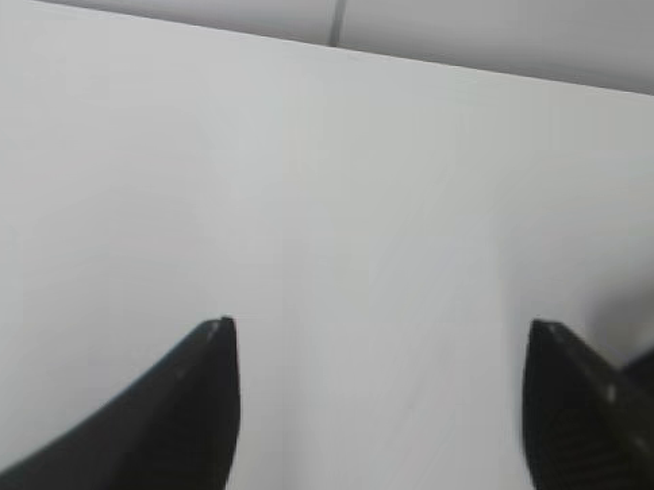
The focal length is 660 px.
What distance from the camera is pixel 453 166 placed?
14.64 inches

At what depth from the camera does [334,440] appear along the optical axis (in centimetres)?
28.5

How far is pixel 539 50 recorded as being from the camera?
47.3 cm

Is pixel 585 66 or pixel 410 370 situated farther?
pixel 585 66

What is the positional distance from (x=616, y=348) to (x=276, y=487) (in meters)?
0.185

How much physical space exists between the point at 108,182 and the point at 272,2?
186 millimetres

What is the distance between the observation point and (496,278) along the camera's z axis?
0.340 metres

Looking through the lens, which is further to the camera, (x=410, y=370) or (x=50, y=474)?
(x=410, y=370)

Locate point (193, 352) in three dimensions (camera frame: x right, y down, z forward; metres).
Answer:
(-0.020, 0.016, 0.105)

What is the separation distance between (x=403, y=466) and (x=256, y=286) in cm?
10.1

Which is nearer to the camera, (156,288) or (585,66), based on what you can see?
(156,288)

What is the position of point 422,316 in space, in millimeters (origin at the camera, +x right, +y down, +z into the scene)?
(46, 34, 320)

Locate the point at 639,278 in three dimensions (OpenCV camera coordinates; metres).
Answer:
(0.172, 0.019, 0.361)

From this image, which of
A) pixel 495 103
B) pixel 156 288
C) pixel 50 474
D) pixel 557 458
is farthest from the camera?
pixel 495 103

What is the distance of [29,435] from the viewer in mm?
267

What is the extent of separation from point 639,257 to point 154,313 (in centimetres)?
26.1

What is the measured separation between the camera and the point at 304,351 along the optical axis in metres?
0.302

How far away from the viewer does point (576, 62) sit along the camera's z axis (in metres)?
0.483

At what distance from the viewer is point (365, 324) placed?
313mm

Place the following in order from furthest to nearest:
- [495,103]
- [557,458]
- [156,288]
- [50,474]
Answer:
[495,103]
[156,288]
[557,458]
[50,474]

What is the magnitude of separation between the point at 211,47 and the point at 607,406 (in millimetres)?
339

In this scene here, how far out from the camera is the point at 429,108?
39.0 centimetres

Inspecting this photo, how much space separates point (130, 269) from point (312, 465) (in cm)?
11.7
